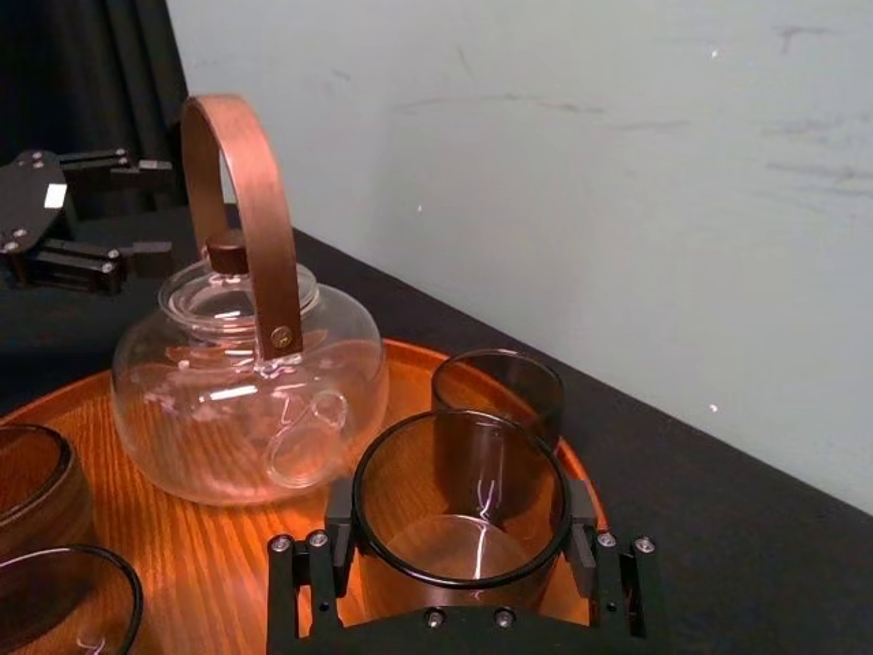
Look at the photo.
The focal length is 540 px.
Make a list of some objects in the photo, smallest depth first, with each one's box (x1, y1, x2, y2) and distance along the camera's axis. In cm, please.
1. round wooden tray: [0, 340, 588, 654]; 24.0 cm
2. clear glass teapot: [112, 96, 387, 505]; 24.6 cm

